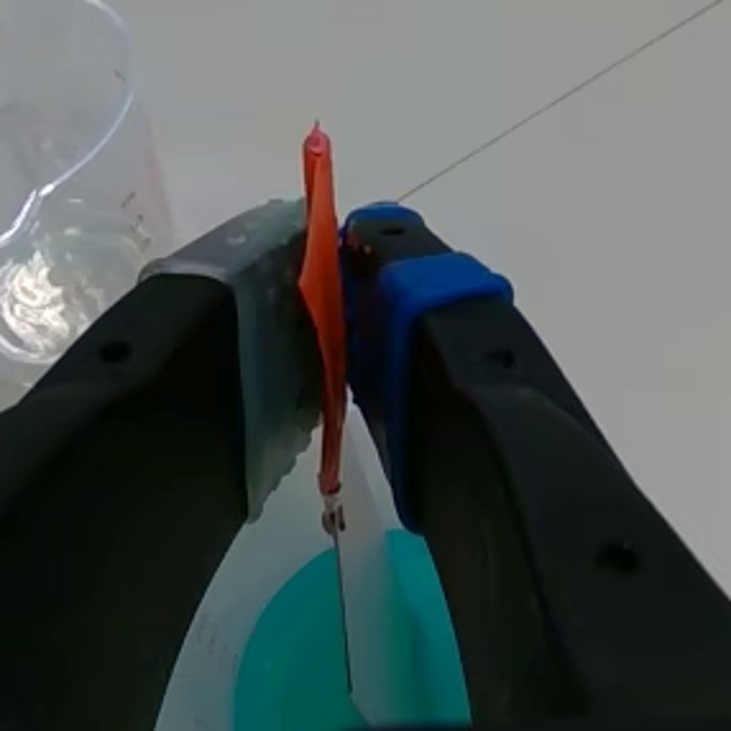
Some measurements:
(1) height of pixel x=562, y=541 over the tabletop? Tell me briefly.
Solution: Pixel x=562, y=541 is 8.5 inches above the tabletop.
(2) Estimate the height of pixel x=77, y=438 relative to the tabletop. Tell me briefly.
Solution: Relative to the tabletop, the height of pixel x=77, y=438 is 8.3 inches.
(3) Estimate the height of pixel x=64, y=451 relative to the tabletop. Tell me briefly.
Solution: Pixel x=64, y=451 is 8.3 inches above the tabletop.
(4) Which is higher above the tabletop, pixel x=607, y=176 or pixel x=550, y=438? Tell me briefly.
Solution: Of pixel x=607, y=176 and pixel x=550, y=438, pixel x=550, y=438 is higher.
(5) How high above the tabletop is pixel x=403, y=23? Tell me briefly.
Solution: Measured up from the tabletop, pixel x=403, y=23 is at 0.0 inches.
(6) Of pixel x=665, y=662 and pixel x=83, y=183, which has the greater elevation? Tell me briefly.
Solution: The one that's higher is pixel x=665, y=662.
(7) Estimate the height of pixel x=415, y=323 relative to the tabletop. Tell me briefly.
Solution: Pixel x=415, y=323 is 7.7 inches above the tabletop.
